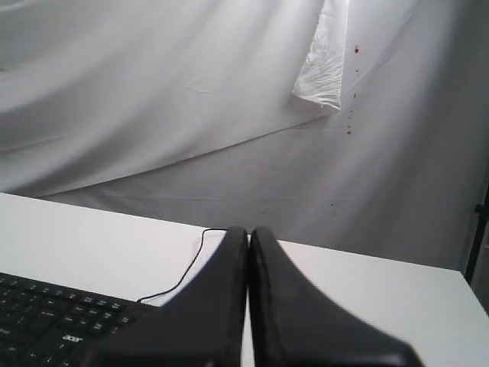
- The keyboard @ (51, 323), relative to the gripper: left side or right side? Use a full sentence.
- To line up with the keyboard @ (51, 323), the gripper must shift left.
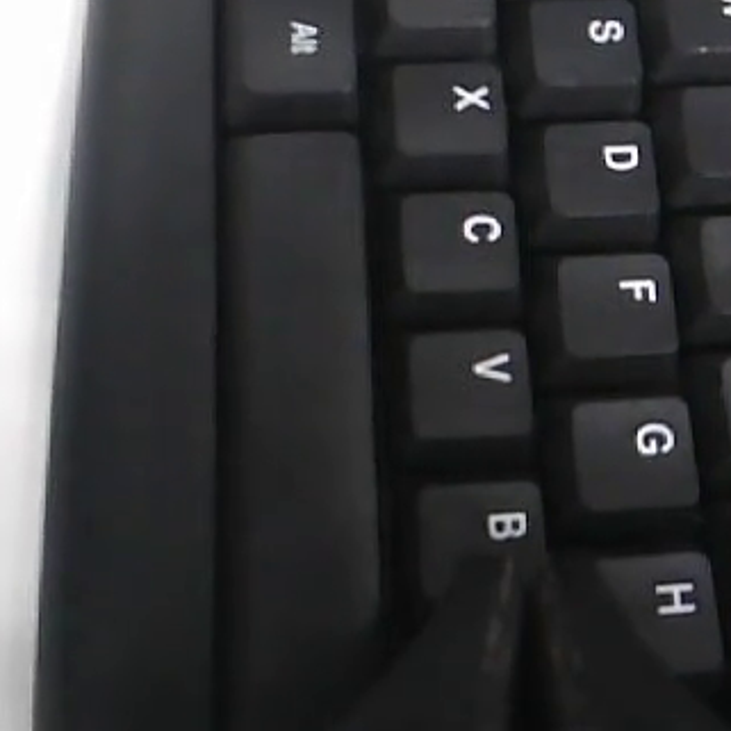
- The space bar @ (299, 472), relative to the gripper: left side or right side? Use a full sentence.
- To line up with the space bar @ (299, 472), the gripper must shift left.
